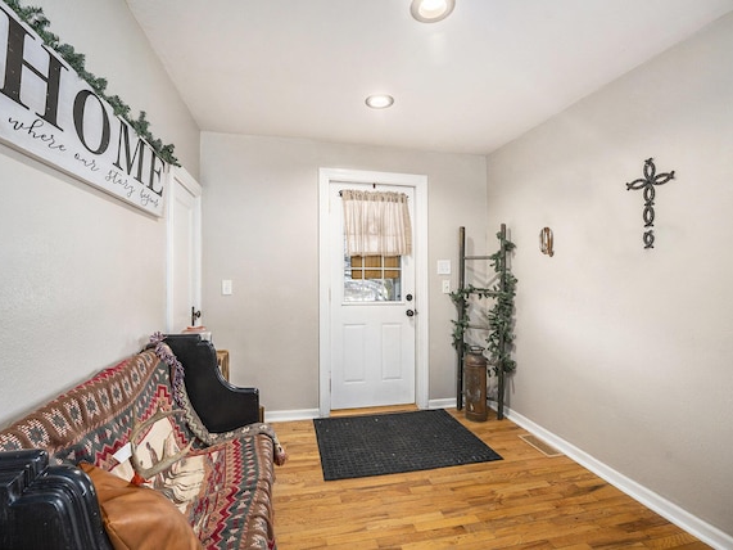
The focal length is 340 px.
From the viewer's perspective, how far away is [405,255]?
3313mm

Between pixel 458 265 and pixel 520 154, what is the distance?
1.11 m

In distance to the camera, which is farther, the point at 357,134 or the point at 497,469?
the point at 357,134

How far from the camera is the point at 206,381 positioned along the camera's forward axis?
69.8 inches

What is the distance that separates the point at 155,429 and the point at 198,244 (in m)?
1.76

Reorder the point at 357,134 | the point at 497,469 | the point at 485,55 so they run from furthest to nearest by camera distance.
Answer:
1. the point at 357,134
2. the point at 497,469
3. the point at 485,55

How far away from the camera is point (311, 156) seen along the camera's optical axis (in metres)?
3.04

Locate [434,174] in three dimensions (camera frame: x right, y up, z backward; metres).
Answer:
(0.66, 0.99, -3.35)

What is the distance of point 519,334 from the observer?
305 centimetres

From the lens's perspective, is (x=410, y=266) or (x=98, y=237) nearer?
(x=98, y=237)

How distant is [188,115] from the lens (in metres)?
2.45

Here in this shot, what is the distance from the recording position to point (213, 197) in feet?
9.29

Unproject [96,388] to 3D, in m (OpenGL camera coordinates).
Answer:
(-0.88, -0.37, -1.06)

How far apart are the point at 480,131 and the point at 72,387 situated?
3.12 metres

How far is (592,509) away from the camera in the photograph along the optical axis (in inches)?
75.7

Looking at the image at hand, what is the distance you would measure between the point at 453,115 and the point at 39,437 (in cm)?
284

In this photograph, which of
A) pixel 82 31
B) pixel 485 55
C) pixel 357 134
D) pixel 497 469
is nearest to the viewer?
pixel 82 31

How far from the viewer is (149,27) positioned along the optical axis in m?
1.63

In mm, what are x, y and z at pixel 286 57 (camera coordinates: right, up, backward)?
(-451, 1223, -1878)

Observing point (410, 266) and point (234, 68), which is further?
point (410, 266)

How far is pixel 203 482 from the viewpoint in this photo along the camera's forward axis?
1362mm

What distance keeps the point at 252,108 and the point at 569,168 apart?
236 centimetres

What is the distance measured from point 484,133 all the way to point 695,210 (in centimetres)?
160
